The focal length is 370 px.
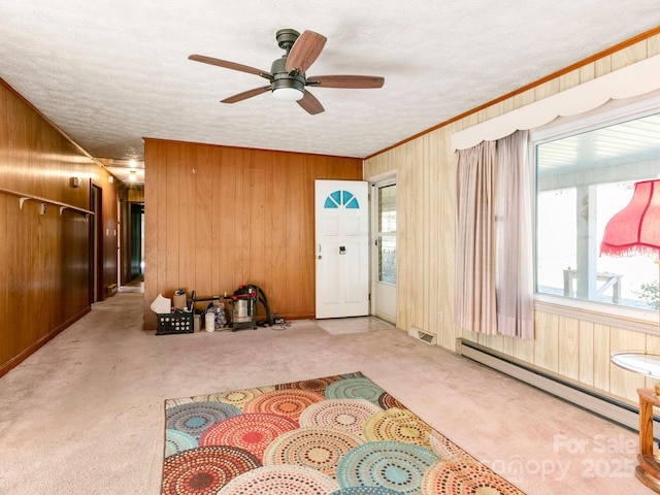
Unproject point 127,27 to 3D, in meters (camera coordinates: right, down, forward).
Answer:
(-1.23, -1.34, 2.27)

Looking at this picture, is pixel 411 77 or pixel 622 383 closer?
pixel 622 383

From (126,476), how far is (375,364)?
219 cm

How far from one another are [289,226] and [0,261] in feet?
10.6

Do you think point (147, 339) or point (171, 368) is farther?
point (147, 339)

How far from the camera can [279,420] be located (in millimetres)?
2436

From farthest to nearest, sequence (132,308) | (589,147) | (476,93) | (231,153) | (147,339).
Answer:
(132,308)
(231,153)
(147,339)
(476,93)
(589,147)

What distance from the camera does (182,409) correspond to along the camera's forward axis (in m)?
2.59

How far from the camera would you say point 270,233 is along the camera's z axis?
5.43 metres

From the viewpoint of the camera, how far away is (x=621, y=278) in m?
2.52

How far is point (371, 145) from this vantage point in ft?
16.6

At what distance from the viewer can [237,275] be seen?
526 cm

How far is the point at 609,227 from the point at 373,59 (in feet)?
6.06

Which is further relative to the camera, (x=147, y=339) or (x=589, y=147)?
(x=147, y=339)

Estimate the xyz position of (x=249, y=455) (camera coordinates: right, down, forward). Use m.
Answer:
(-0.44, 1.13, 2.04)

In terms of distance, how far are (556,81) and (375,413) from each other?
2.81 metres

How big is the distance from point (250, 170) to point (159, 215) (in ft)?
4.42

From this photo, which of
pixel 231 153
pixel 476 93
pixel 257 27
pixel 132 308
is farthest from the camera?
pixel 132 308

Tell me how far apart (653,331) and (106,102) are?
183 inches

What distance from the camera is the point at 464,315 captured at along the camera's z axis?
11.7ft

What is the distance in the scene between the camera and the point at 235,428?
2.33m

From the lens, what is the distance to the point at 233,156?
521 cm

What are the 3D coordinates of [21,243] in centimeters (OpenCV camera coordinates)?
(-293, -3, 355)
